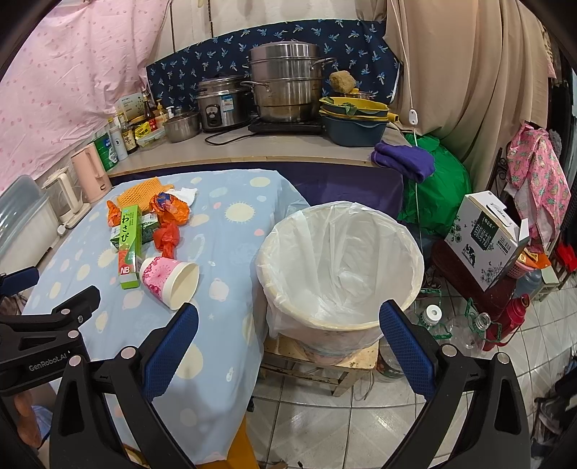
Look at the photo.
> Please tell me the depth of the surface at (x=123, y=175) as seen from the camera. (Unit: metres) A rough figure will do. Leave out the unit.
0.74
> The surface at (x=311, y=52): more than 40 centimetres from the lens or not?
yes
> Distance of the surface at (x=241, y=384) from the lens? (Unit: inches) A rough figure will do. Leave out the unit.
10
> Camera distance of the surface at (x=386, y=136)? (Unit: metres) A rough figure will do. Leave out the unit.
0.76
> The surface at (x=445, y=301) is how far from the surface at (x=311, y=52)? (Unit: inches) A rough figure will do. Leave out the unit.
54
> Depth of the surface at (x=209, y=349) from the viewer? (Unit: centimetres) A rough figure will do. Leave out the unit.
26
